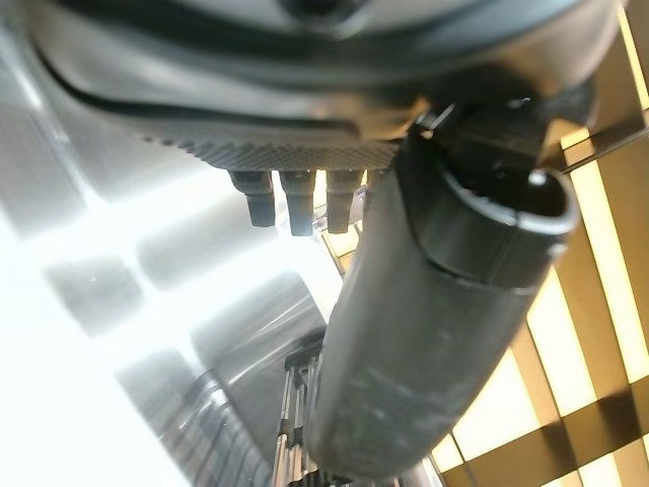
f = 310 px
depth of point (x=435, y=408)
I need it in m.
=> The depth is 0.06 m.
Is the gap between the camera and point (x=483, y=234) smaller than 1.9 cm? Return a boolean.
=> false
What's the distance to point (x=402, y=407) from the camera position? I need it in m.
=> 0.07 m, roughly.
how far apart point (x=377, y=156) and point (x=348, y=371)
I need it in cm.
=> approx 5 cm
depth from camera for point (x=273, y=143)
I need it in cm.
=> It's about 7 cm away.
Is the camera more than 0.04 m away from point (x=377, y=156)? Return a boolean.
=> true
